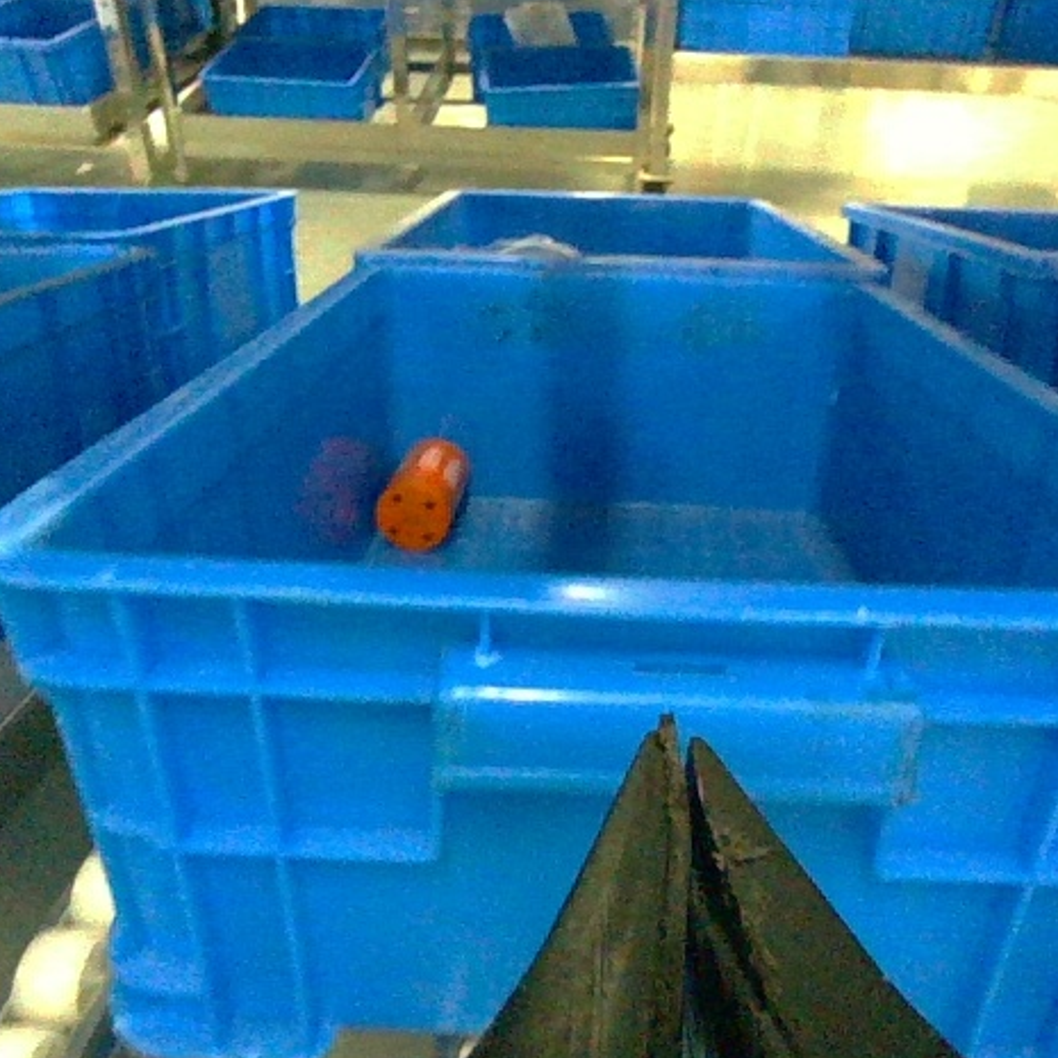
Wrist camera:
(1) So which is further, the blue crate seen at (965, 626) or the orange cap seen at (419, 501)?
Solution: The more distant is the orange cap.
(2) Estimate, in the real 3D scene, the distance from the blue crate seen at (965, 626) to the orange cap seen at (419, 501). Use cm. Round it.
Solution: It's about 39 cm.
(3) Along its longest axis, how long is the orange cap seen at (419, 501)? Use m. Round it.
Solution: Around 0.07 m, longest side.
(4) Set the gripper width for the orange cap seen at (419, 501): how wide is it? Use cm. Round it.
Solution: The orange cap seen at (419, 501): about 4 cm.
